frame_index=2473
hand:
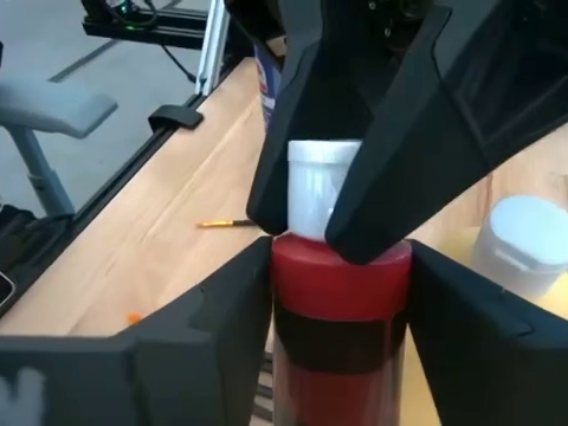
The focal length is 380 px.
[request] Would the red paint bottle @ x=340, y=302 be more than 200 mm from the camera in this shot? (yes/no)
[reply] No.
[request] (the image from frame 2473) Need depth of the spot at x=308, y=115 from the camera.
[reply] 100 mm.
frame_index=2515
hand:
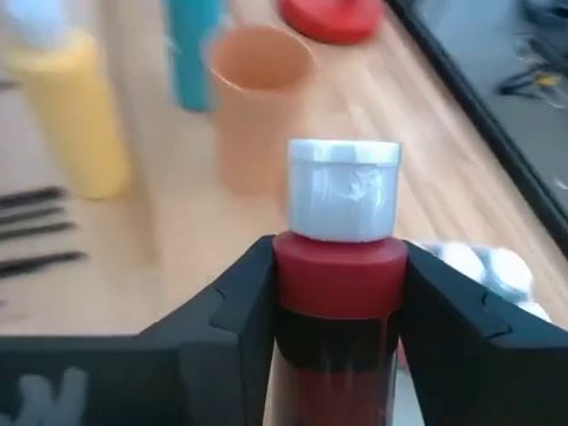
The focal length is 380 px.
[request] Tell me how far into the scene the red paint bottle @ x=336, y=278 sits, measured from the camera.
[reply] 83 mm.
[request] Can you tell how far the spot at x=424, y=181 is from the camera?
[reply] 404 mm.
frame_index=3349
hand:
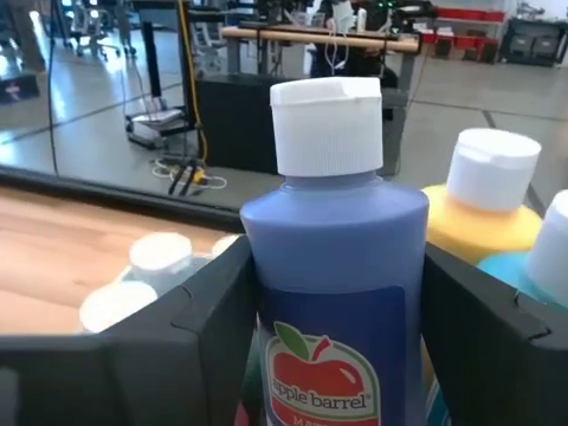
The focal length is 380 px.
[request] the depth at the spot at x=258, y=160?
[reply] 2465 mm.
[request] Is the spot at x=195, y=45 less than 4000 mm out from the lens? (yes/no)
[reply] Yes.
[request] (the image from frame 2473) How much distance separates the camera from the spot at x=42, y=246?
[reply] 328 mm.
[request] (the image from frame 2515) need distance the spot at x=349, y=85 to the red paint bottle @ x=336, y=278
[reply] 424 mm.
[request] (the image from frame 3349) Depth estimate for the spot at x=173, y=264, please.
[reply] 171 mm.
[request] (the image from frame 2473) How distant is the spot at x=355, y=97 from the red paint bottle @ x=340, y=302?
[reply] 62 mm.
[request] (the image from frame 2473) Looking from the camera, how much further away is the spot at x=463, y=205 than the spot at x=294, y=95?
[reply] 231 mm.
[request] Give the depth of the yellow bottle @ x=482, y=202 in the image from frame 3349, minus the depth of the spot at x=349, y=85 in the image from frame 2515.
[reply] -338 mm.
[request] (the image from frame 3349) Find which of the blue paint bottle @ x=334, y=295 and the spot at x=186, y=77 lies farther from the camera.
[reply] The spot at x=186, y=77.
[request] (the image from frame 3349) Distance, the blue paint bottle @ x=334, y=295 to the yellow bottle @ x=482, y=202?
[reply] 74 mm.
